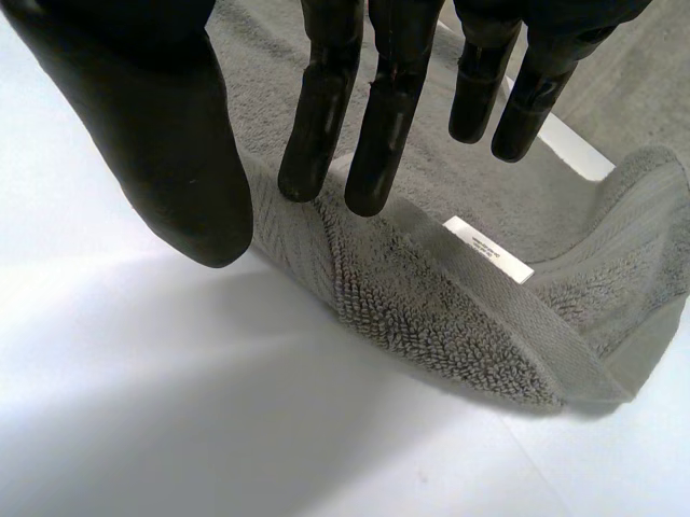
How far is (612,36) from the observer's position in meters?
0.578

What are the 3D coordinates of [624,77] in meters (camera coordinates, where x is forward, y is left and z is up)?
(0.573, -0.386, 0.243)

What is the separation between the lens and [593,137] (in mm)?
610

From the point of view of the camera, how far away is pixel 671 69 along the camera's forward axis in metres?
0.535

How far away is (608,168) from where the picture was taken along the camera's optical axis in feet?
1.852

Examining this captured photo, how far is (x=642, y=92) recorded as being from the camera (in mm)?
561

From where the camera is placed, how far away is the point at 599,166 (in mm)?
555

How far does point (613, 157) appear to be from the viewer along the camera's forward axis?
59.2 centimetres

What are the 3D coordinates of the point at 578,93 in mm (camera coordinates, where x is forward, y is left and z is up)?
(618, -348, 238)

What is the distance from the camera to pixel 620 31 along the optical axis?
0.572 meters

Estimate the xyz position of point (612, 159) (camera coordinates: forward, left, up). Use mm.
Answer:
(593, -383, 134)

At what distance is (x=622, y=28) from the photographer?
569 mm
